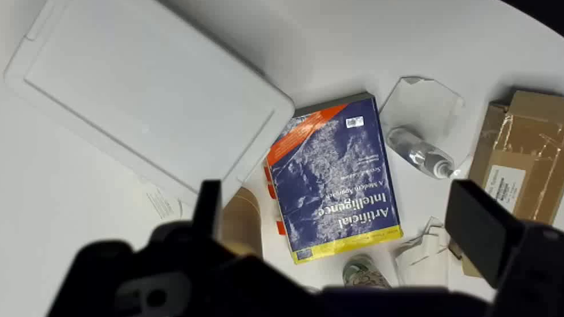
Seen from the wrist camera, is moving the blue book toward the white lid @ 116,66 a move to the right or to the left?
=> left
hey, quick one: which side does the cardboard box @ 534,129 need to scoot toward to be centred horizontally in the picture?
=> left
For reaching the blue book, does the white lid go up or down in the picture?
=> down
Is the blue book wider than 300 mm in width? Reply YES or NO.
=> NO
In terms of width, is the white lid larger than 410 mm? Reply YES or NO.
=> NO
